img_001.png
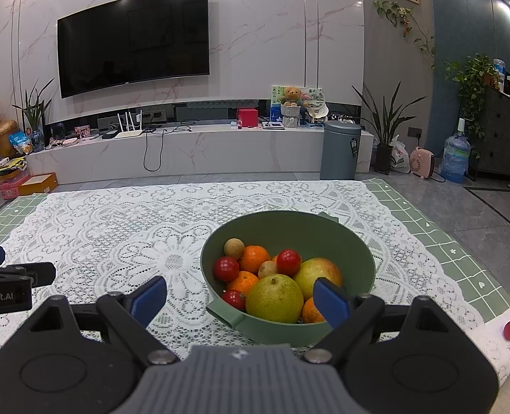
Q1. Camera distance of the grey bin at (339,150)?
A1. 1.632 metres

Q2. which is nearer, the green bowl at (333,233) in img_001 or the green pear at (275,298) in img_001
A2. the green pear

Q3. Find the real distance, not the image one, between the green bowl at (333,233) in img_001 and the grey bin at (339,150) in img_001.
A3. 1.410 metres

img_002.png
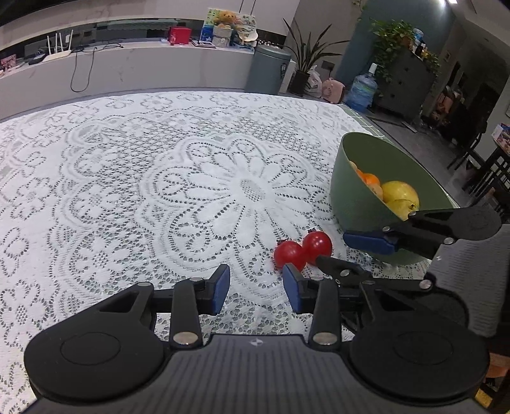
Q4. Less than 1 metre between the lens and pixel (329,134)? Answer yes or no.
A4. yes

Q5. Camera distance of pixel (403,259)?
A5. 0.219 metres

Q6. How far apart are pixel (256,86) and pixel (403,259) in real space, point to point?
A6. 1.622 metres

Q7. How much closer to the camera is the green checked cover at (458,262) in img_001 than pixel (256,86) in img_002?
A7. 1.139 metres

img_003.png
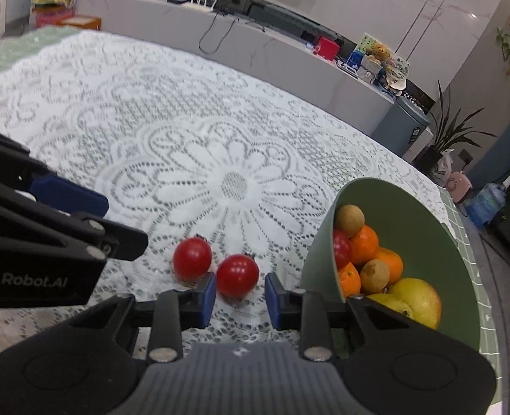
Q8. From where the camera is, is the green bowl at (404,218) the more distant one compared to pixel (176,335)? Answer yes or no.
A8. yes

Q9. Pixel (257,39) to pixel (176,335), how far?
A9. 1.679 metres

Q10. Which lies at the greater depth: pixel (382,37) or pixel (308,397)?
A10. pixel (382,37)

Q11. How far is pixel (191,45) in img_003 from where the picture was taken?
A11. 1.442 metres

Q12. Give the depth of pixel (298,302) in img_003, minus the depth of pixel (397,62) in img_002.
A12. -1.882 metres

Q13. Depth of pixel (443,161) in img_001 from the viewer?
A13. 1.995 metres

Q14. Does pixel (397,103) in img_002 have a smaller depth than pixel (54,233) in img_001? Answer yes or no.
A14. no

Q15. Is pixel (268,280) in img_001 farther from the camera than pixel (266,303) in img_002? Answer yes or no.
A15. yes

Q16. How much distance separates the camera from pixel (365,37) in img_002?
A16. 1.881 metres

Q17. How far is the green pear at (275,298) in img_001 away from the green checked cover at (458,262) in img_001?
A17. 0.386 metres

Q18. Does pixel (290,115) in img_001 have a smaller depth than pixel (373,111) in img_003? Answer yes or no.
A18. no

